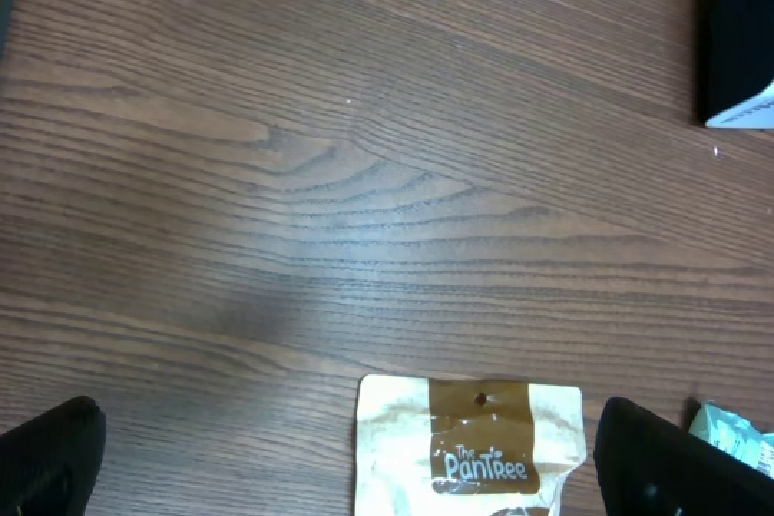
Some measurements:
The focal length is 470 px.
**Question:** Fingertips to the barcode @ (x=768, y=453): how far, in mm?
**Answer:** 396

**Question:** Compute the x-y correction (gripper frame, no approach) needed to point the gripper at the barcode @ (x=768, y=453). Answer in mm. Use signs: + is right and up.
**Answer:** [303, -195]

